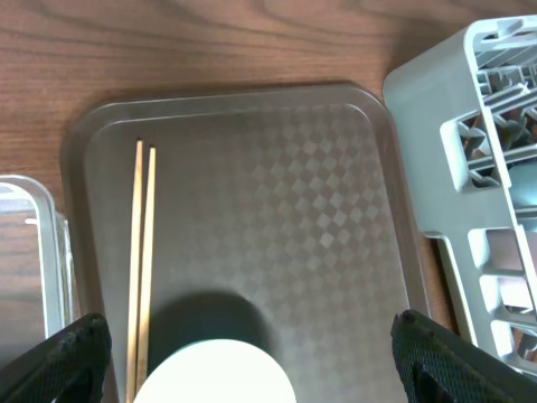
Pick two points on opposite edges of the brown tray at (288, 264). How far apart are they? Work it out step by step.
Actual span ≈ 30.6 cm
Opposite edges: (75, 266), (416, 238)
Apparent span = √((416 − 75)² + (266 − 238)²) = 342 px
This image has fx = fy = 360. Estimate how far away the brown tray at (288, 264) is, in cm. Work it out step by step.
Depth = focal length × actual span / apparent span = 360 × 30.6 / 342 = 32.2 cm
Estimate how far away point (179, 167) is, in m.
0.31
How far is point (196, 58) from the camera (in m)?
0.33
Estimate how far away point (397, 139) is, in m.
0.36
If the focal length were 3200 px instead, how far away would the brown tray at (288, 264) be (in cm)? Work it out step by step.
Depth = focal length × actual span / apparent span = 3200 × 30.6 / 342 = 286.3 cm
